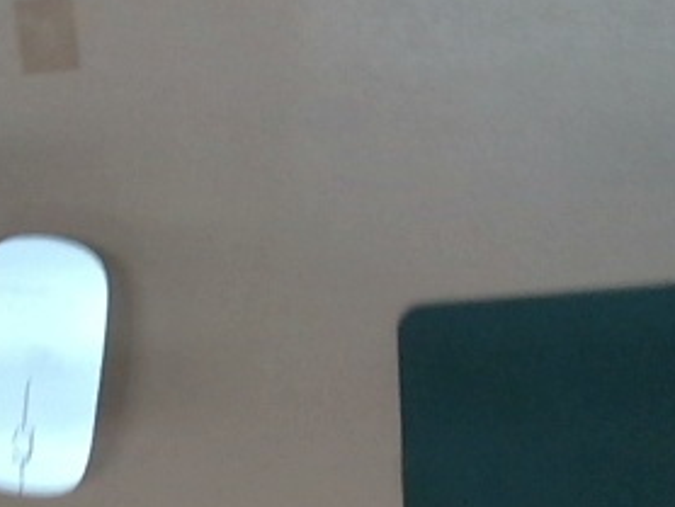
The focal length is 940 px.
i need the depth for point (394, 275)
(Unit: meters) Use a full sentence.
Point (394, 275) has a depth from the camera of 0.411 m.
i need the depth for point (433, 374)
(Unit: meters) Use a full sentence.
Point (433, 374) has a depth from the camera of 0.423 m.
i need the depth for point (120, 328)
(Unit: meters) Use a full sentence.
Point (120, 328) has a depth from the camera of 0.397 m.
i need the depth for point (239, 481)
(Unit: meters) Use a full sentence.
Point (239, 481) has a depth from the camera of 0.419 m.
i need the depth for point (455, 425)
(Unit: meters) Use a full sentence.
Point (455, 425) has a depth from the camera of 0.429 m.
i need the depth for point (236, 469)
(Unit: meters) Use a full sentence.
Point (236, 469) has a depth from the camera of 0.418 m.
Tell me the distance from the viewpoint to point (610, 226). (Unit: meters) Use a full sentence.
The distance from the camera to point (610, 226) is 0.422 m.
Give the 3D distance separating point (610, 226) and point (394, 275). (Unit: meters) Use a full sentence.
The straight-line distance between point (610, 226) and point (394, 275) is 0.094 m.
